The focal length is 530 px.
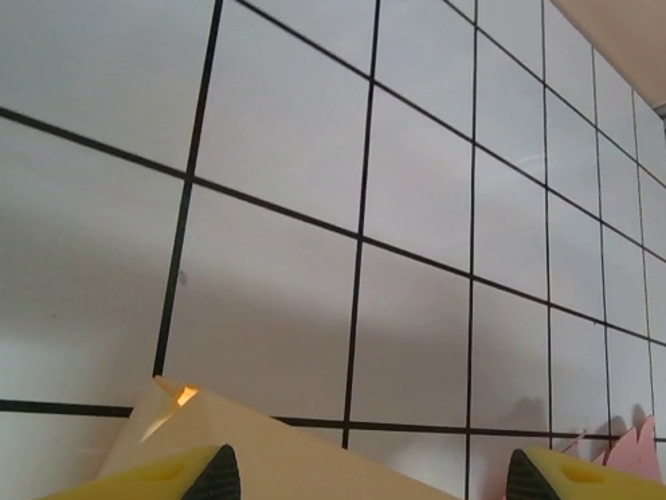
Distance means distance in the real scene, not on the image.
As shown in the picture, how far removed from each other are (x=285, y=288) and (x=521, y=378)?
8.13 inches

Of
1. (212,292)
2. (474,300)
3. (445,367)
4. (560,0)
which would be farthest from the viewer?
(560,0)

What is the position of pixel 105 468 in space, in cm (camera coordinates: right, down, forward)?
(-8.3, 7.9, 19.3)

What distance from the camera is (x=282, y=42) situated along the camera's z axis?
0.286 m

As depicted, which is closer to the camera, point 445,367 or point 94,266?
point 94,266

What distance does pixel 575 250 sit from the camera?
17.86 inches

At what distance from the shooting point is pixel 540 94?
0.460 meters

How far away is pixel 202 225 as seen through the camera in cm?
23.8

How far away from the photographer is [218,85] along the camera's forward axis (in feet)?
0.841

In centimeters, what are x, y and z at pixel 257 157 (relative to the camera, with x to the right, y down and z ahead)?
(-3.6, -4.4, 26.2)

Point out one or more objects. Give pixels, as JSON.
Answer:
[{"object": "pale box wall", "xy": [301, 477]}]

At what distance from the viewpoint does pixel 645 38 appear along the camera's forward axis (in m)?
0.586

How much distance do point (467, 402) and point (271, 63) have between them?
22.9cm

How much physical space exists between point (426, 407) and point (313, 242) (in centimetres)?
11.9

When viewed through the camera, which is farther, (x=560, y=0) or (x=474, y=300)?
(x=560, y=0)

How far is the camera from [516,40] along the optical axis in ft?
1.472

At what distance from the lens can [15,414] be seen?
7.14 inches
